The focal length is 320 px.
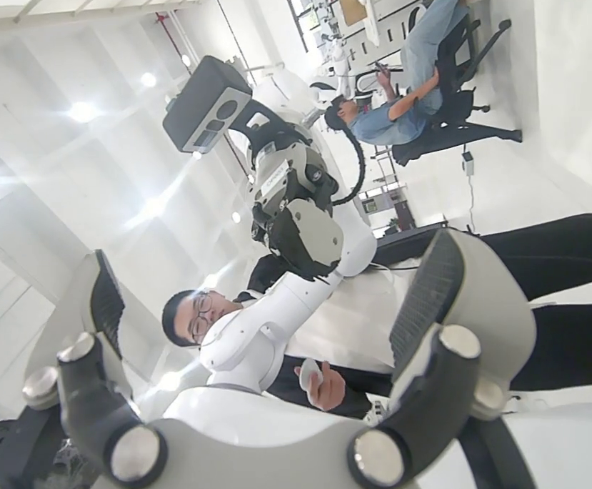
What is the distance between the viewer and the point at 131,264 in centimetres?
472.0

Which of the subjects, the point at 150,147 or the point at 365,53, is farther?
the point at 150,147

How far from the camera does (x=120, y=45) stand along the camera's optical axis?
16.944ft

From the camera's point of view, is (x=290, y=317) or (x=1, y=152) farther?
(x=1, y=152)

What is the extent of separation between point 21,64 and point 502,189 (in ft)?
19.922

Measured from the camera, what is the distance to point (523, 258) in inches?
24.90

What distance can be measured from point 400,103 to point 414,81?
21.6 centimetres

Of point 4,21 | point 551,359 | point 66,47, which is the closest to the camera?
point 551,359

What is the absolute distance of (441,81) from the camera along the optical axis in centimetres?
229.6

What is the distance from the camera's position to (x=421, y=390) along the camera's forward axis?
0.069m

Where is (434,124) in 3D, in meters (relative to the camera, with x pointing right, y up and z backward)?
(0.961, 0.861, -2.340)

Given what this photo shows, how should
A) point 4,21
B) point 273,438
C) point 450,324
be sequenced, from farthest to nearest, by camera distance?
1. point 4,21
2. point 273,438
3. point 450,324

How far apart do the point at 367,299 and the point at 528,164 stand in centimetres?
223.9

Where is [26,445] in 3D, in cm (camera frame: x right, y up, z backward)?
(-5.8, -4.3, -6.4)

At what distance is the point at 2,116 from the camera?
12.107 feet

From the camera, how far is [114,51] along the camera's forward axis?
5.092 m

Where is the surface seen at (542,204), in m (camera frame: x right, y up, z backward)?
(1.569, 0.266, -2.253)

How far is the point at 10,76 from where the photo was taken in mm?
3836

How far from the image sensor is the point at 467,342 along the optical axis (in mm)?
76

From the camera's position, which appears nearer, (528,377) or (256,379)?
(256,379)

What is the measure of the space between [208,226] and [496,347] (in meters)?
6.207

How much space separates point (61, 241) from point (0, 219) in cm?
72.9

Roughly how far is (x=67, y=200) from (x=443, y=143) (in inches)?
182.64
